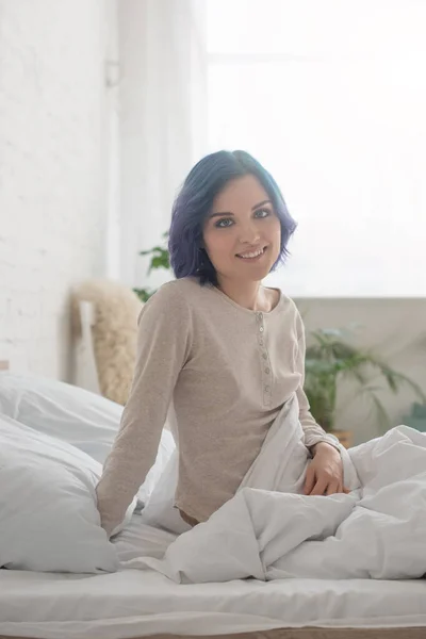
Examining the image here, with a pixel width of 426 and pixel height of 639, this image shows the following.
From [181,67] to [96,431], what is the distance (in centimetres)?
266

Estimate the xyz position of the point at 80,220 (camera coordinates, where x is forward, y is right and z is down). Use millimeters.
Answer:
(3674, -533, -396)

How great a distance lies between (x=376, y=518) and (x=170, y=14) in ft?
11.4

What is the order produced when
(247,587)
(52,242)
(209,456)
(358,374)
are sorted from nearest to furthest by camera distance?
(247,587) < (209,456) < (52,242) < (358,374)

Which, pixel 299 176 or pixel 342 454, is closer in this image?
pixel 342 454

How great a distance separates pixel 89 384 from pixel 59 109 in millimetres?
1034

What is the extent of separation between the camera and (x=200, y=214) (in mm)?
1618

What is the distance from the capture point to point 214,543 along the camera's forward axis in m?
1.34

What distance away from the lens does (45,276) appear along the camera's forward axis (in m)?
3.13

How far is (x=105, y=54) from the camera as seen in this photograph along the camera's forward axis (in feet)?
13.8

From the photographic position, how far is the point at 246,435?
5.20 feet

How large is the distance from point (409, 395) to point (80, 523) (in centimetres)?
304

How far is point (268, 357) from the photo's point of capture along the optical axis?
1633 mm

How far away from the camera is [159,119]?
14.2 ft

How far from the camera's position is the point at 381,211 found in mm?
4227

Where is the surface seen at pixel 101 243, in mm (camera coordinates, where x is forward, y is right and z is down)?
(4082, -497, -340)

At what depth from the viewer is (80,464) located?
1.62 meters

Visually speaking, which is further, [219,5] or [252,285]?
[219,5]

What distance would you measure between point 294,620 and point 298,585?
0.07 meters

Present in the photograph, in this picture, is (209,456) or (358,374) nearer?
(209,456)

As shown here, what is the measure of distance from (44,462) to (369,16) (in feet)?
10.9

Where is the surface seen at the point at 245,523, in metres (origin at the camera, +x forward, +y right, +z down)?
(1.36, 0.05, 0.30)

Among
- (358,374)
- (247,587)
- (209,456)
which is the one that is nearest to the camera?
(247,587)
